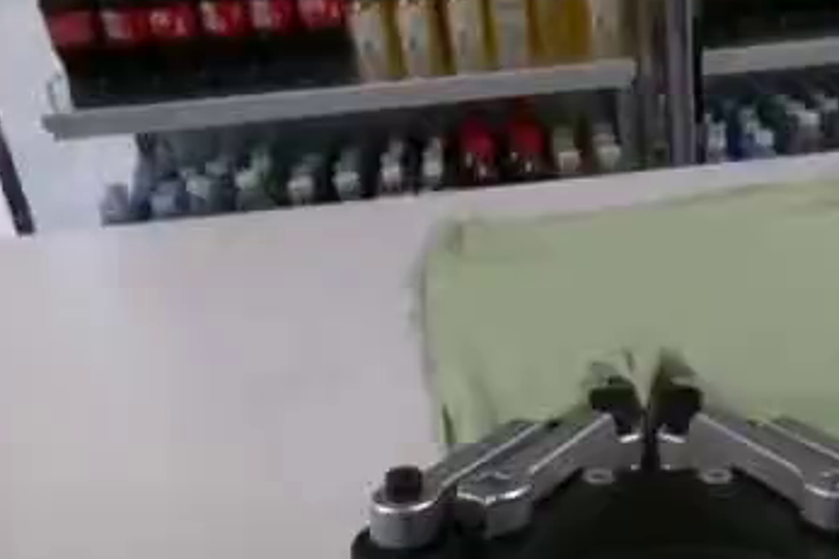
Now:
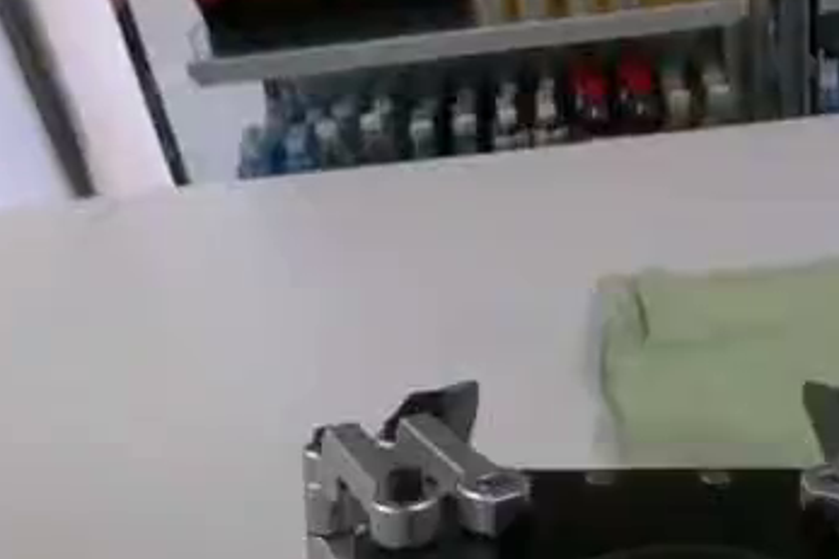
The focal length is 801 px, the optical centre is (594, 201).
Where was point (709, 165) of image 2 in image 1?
[564, 218]
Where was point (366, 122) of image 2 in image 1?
[242, 179]
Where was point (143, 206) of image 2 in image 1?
out of view
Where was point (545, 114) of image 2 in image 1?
[432, 173]
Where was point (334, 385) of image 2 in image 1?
[112, 460]
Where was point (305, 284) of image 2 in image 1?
[106, 346]
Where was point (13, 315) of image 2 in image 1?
out of view
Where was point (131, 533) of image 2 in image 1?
out of view
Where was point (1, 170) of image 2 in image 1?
out of view
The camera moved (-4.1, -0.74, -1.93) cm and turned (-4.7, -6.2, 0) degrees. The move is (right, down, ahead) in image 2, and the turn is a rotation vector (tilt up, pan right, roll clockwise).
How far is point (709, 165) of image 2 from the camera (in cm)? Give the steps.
In image 1: (564, 218)
Lens distortion: small
With the camera's turn undone = (564, 218) rotated by (4.7, 6.2, 0) degrees = (651, 152)
Disparity in x = 651 - 709 = -58 px
Pixels from centre = 651 - 594 = 57 px
Depth = (focal length · move right - pixels from centre · move ahead) / disparity = (801 · (-4.1) - 57 · (-1.93)) / (-58) = (-3284.1 - (-110.01)) / (-58) = -3174.09 / (-58) = 54.7 cm
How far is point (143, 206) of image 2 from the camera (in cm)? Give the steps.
In image 1: out of view, so can't triangulate
Depth ≈ 58.8 cm
